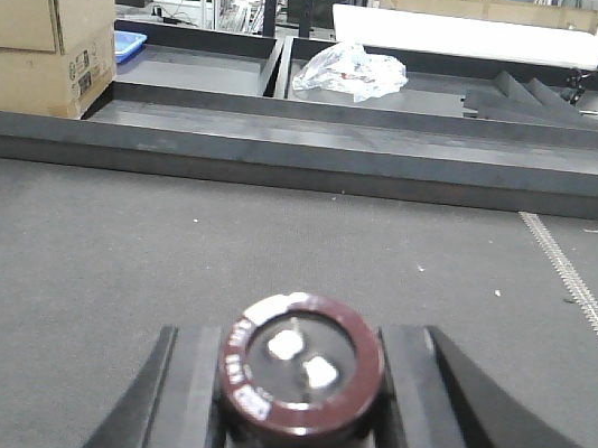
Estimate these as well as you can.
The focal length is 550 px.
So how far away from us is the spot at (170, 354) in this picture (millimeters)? Estimated at 104 mm.
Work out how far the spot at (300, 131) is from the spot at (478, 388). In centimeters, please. roughly 95.8 cm
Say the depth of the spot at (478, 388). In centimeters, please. Somewhere near 9.3 cm.
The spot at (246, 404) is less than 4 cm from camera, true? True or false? False
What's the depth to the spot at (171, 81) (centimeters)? Estimated at 148.4 cm.
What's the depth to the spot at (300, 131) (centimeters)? I'd say 102.9 cm.
